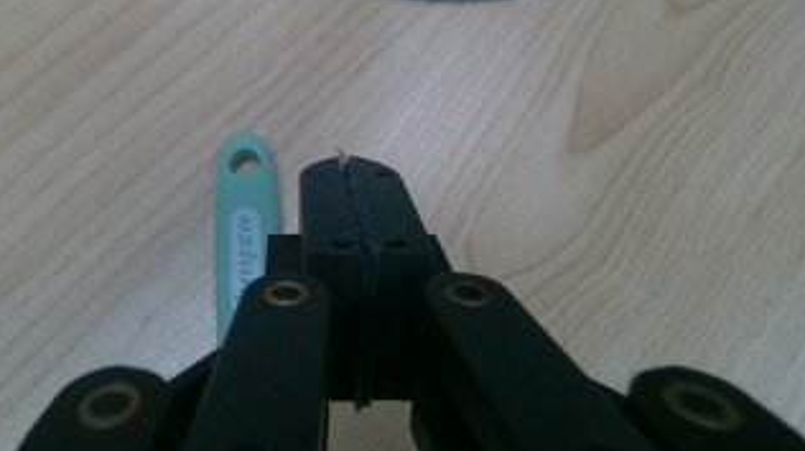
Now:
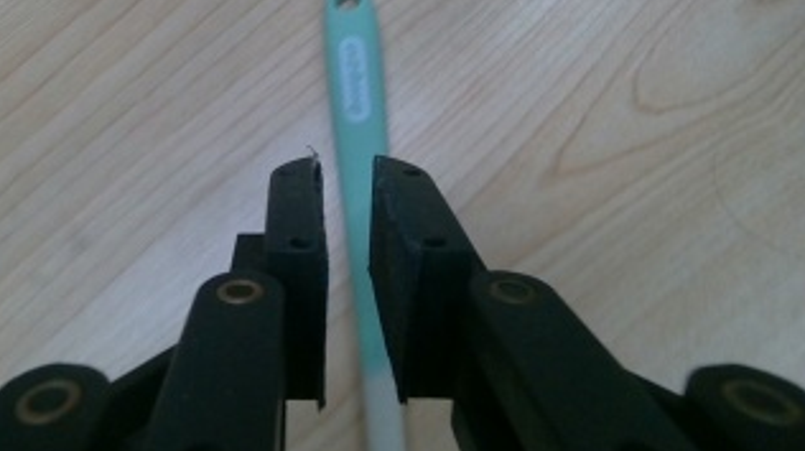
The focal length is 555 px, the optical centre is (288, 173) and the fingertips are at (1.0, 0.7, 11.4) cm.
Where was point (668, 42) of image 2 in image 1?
[495, 200]
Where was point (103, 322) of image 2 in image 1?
out of view
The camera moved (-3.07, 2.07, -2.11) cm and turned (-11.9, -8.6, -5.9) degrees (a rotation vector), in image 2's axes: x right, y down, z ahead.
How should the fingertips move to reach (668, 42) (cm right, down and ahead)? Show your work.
Same point in image 1: (495, 200)
Lens distortion: small
Corrected for the turn = (495, 200) rotated by (11.9, 8.6, 5.9) degrees = (600, 109)
Disparity in x = 600 - 668 = -68 px
Pixels from centre = 600 - 288 = 312 px
Depth = (focal length * move right - pixels from centre * move ahead) / disparity = (555 * (-3.07) - 312 * (-2.11)) / (-68) = (-1703.85 - (-658.32)) / (-68) = -1045.53 / (-68) = 15.4 cm
Right of the camera: about 10.7 cm
Down from the camera: about -3.7 cm
Offset = (right, down, depth) - fingertips = (10.7, -3.7, 15.4) - (1.0, 0.7, 11.4) = (9.7, -4.4, 4.0) cm
If I closed now, would that point be between the fingertips? no
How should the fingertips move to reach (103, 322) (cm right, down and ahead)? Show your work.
Same point in image 1: out of view, so can't triangulate
Depth by eye: about 15.8 cm
Right of the camera = (x - centre x) * depth / focal length = (103 - 288) * 15.8 / 555 = -5.3 cm
Down from the camera = (y - centre y) * depth / focal length = (322 - 173) * 15.8 / 555 = 4.2 cm
Offset = (right, down, depth) - fingertips = (-5.3, 4.2, 15.8) - (1.0, 0.7, 11.4) = (-6.3, 3.5, 4.4) cm
If I closed now, would that point be between the fingertips? no
